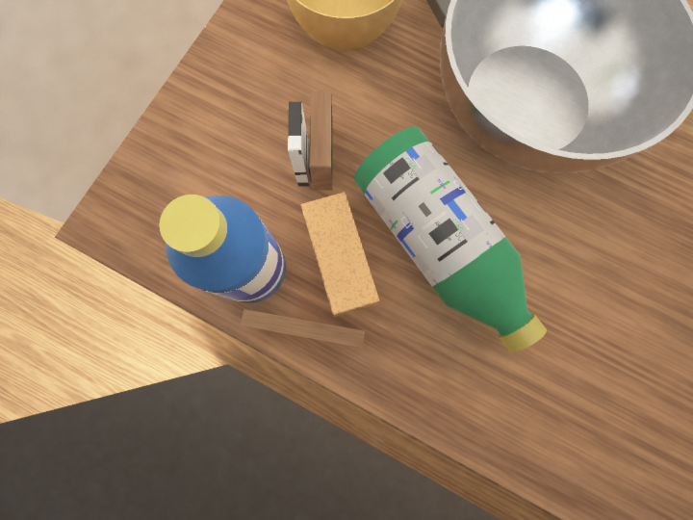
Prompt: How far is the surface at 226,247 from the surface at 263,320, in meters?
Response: 0.097

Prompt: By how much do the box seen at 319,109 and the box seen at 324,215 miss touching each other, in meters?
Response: 0.016

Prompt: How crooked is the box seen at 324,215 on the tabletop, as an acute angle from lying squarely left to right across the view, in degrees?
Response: 73

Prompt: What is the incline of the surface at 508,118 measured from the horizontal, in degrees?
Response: 0

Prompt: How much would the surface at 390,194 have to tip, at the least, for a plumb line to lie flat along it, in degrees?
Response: 42

